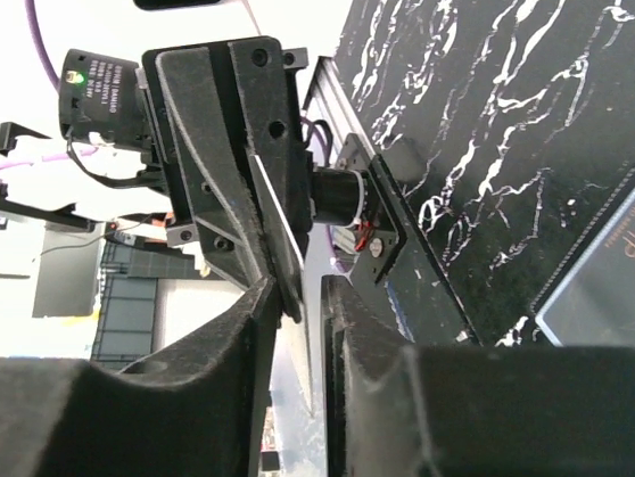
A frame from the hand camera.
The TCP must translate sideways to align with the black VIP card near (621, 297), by 15 cm right.
